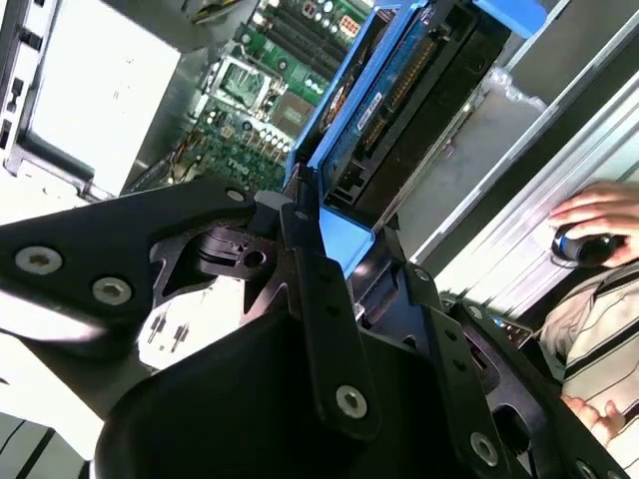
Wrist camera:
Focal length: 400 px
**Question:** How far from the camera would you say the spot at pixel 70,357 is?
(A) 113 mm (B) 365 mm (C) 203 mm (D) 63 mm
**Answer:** (D) 63 mm

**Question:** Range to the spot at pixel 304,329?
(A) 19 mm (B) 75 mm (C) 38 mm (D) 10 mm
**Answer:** (B) 75 mm

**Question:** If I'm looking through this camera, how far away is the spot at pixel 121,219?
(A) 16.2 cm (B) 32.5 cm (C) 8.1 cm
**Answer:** (C) 8.1 cm

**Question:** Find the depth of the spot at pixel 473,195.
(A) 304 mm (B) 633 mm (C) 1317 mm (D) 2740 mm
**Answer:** (A) 304 mm

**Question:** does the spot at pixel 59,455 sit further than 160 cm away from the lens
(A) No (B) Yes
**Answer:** (A) No

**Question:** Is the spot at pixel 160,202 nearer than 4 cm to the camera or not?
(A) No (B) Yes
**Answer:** (A) No

